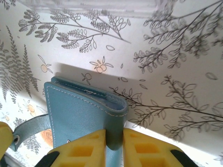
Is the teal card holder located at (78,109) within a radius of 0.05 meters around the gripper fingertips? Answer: yep
